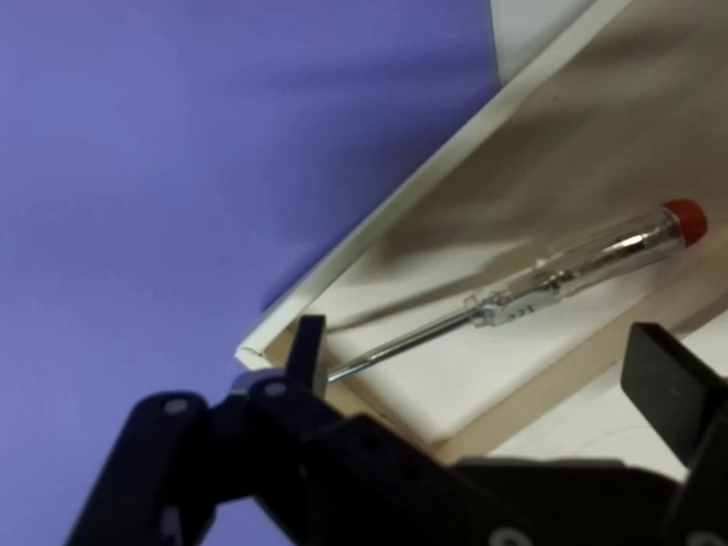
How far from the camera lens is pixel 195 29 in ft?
0.576

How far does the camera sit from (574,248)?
0.608 ft

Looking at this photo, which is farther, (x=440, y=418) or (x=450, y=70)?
(x=440, y=418)

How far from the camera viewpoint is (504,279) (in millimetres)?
189

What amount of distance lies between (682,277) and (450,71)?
0.340 feet

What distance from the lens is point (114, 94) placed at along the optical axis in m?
0.186

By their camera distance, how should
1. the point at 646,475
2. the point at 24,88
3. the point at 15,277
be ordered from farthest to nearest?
the point at 15,277, the point at 24,88, the point at 646,475

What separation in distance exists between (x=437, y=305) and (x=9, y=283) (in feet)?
0.538

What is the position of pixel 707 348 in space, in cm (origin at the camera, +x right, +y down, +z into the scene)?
(12.1, 2.7, 19.4)

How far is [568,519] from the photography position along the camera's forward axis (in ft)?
0.273

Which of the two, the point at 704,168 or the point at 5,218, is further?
the point at 5,218

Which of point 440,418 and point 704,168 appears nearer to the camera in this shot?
point 704,168

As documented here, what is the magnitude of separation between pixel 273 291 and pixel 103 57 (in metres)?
0.095

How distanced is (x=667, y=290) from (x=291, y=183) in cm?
13.3

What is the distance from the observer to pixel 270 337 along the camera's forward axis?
190 mm

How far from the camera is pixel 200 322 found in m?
0.214

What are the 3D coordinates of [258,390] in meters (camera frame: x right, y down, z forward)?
(-0.022, 0.024, 0.115)

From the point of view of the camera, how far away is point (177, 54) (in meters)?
0.179

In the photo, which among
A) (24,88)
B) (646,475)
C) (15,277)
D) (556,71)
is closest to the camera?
(646,475)

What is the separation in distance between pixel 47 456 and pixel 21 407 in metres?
0.026

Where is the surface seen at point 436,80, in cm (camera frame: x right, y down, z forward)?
(2.3, -6.0, 17.3)

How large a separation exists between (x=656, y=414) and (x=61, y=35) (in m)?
0.209

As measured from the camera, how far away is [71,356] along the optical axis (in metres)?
0.227
